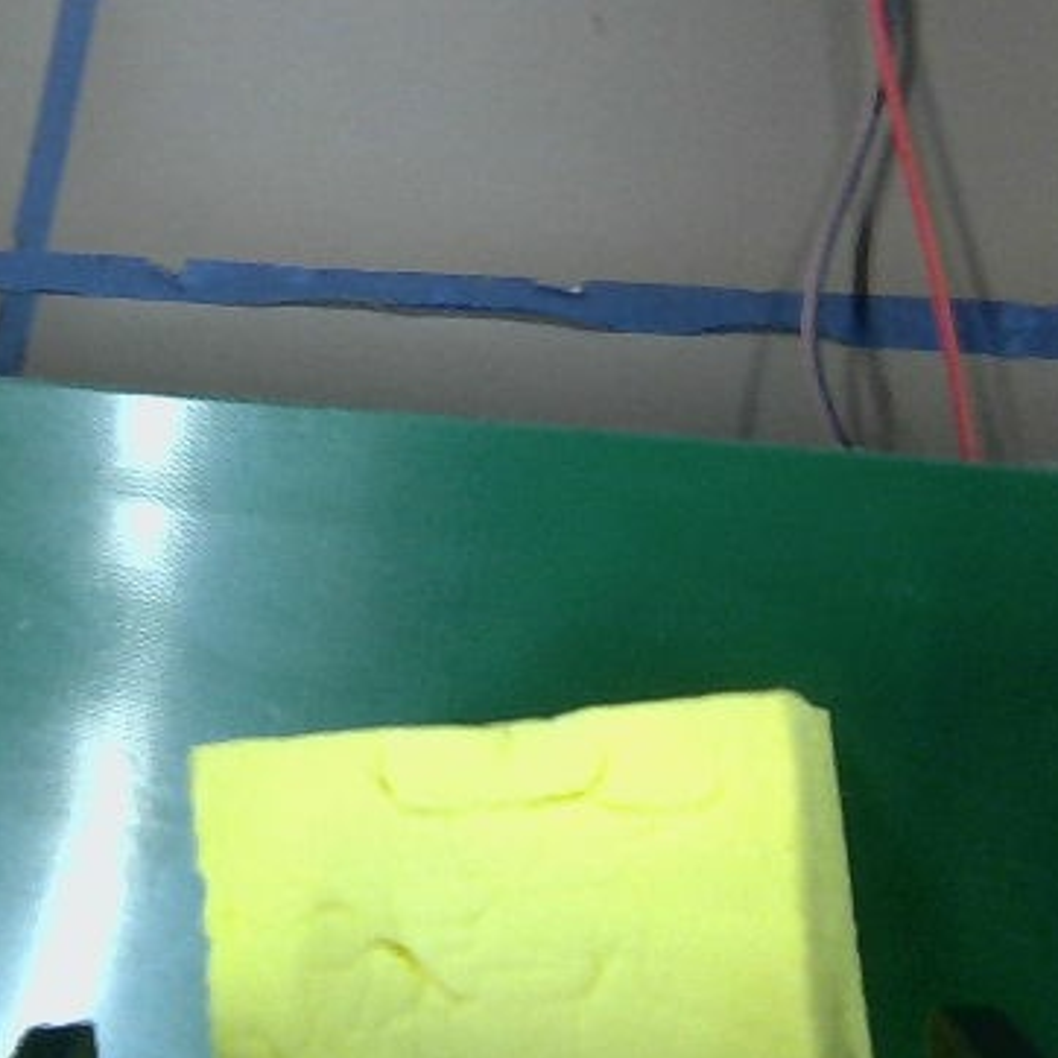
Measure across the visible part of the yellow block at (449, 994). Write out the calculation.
Real size ≈ 6.9 cm
Edges: (212, 1007), (860, 972)
Size in the image = √((860 − 212)² + (1007 − 972)²) = 649 px
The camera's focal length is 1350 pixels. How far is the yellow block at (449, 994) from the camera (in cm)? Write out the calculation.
Depth = focal length × real size / size in the image = 1350 × 6.9 / 649 = 14.4 cm
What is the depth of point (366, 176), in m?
0.284
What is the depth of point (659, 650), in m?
0.183
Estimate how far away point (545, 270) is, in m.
0.269
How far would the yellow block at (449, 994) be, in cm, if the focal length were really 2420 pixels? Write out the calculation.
Depth = focal length × real size / size in the image = 2420 × 6.9 / 649 = 25.7 cm
